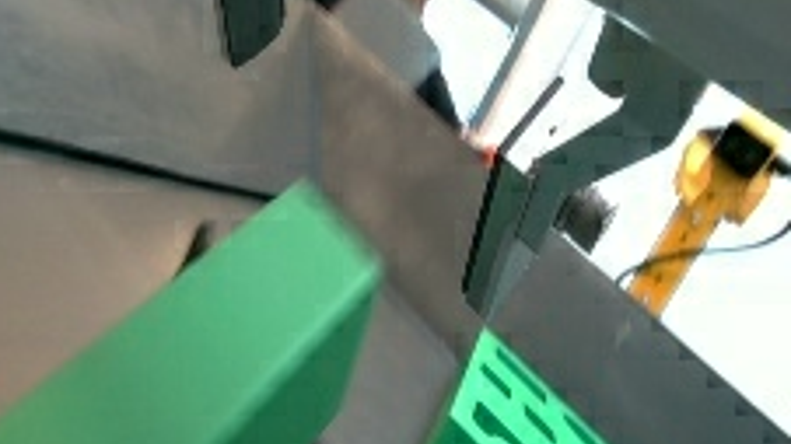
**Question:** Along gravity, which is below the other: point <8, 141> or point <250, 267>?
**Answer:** point <8, 141>

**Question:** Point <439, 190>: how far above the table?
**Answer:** about 9.6 cm

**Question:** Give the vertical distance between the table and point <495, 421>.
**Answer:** about 4.7 cm

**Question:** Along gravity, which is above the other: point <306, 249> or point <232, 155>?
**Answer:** point <306, 249>

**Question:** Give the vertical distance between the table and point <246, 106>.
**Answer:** about 5.0 cm

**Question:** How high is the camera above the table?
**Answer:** about 14.9 cm

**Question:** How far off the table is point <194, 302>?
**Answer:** about 8.8 cm

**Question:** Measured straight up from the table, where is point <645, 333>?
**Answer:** about 12.9 cm

